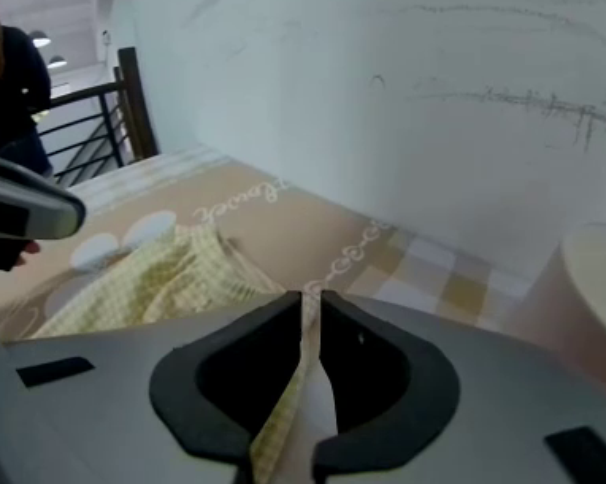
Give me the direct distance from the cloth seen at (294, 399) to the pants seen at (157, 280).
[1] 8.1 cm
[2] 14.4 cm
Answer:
2
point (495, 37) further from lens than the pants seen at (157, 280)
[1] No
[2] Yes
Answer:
1
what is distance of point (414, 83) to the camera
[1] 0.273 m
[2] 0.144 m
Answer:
2
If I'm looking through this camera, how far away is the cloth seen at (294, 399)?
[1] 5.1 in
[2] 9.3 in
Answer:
1
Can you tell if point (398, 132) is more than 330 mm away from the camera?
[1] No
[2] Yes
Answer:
1
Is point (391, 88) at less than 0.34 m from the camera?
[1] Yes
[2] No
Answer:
1
